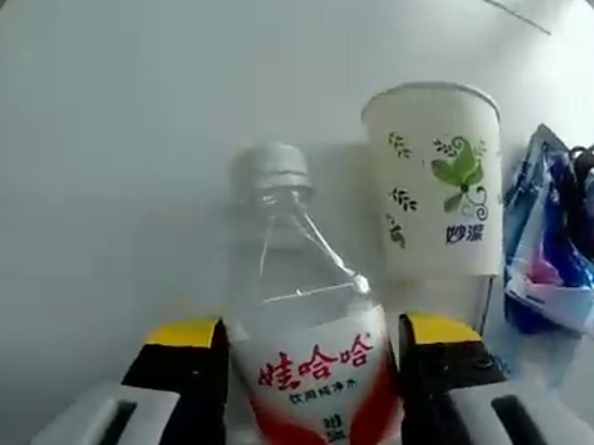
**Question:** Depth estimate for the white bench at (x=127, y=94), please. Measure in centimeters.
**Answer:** 15.1

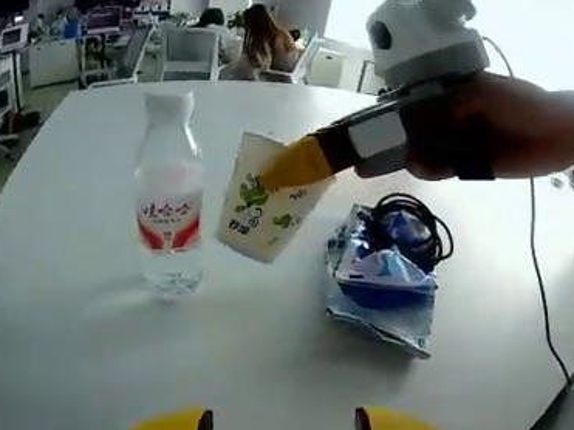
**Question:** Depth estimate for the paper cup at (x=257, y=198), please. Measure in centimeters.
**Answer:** 21.8

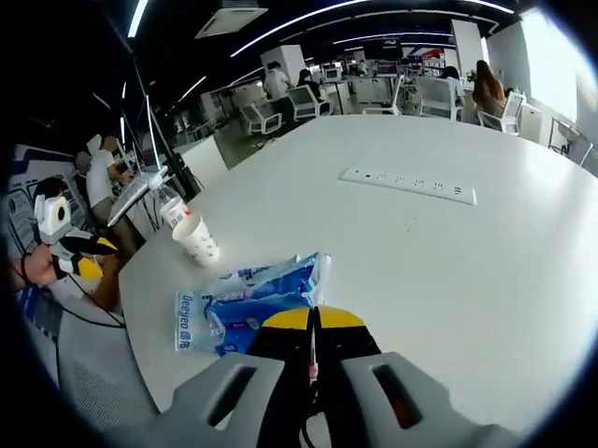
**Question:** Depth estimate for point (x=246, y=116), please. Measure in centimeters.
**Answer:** 280.2

